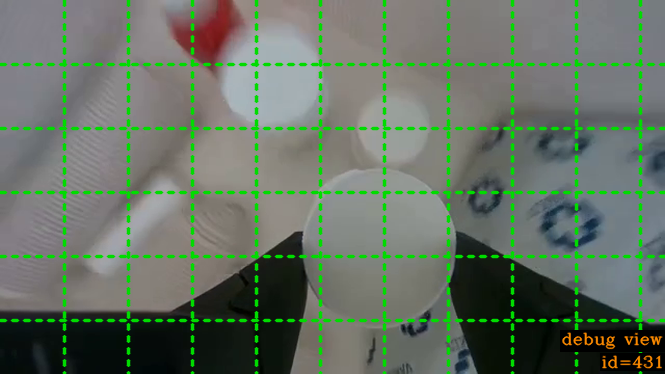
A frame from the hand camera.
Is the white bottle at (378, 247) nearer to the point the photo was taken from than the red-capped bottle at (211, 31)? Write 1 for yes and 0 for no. 1
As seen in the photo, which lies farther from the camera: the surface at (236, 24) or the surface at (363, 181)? surface at (236, 24)
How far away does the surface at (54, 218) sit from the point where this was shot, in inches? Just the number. 7.4
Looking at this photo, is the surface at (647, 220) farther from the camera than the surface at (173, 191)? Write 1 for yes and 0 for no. 0
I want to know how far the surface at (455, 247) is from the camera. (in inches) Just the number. 3.7
